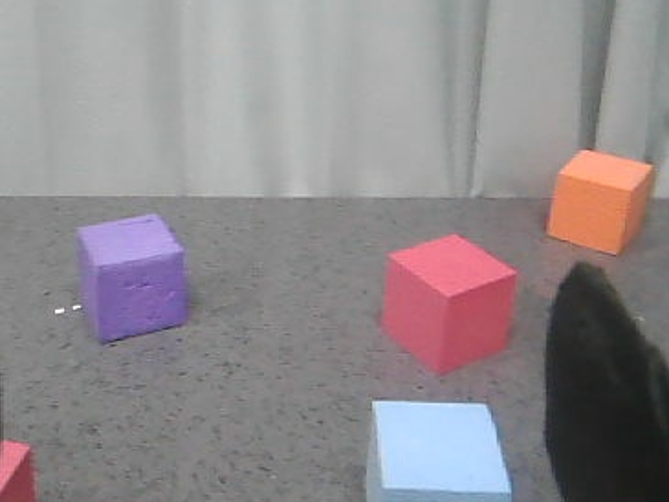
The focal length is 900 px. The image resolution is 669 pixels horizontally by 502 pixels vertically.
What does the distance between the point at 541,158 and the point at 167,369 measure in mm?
405

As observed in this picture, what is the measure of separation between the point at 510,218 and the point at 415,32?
0.604 ft

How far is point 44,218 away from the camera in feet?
2.468

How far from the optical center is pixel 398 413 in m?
0.467

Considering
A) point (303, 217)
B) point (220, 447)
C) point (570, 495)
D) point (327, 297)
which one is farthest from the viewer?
point (303, 217)

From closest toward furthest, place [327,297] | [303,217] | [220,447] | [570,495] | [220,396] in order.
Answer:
[570,495] → [220,447] → [220,396] → [327,297] → [303,217]

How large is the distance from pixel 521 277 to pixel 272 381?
233 millimetres

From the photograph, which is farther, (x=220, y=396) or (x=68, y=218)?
(x=68, y=218)

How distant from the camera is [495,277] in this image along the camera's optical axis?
58.3cm

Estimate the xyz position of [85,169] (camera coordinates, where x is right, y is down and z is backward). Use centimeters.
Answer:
(-22.0, -7.2, -78.1)

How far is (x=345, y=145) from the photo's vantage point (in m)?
0.793

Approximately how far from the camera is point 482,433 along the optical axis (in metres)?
0.458

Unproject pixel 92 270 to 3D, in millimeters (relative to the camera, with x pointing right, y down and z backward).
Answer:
(-158, 13, -585)

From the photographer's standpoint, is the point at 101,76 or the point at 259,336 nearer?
the point at 259,336

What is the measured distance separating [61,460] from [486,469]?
9.23 inches

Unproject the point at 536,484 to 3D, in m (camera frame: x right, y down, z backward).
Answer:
(0.110, 0.128, -0.515)

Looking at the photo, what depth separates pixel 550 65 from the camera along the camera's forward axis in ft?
2.511

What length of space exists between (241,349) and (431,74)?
1.008 ft

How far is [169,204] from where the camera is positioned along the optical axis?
78.8cm

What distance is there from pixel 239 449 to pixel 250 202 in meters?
0.315

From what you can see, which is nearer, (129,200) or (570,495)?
(570,495)

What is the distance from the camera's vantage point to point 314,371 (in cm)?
59.0

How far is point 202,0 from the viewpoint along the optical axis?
0.720 m
